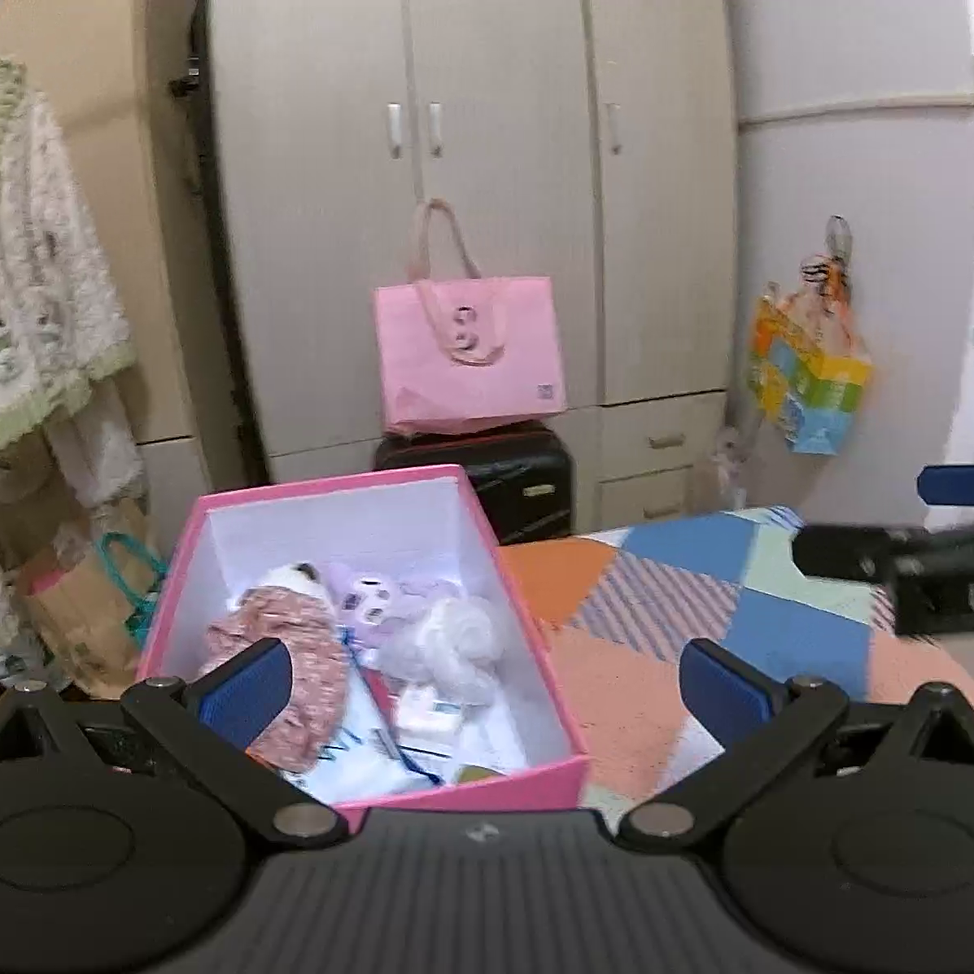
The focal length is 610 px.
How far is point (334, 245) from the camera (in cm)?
99.4
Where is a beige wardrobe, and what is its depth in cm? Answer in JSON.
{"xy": [103, 60], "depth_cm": 77.6}
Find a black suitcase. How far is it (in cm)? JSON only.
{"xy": [519, 468], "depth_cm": 103.6}
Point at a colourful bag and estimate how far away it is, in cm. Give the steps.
Position in the image: (469, 351)
Endpoints: (376, 323), (552, 306)
Size in pixels = √((552 - 376)² + (323 - 306)²) = 177 px
Physical size ≈ 31.4 cm
Distance = focal length · physical size / size in pixels = 610 · 31.4 / 177 = 108.2 cm
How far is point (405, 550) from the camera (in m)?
0.484
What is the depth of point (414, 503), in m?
0.468
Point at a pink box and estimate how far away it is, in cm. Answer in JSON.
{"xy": [401, 523], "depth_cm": 47.4}
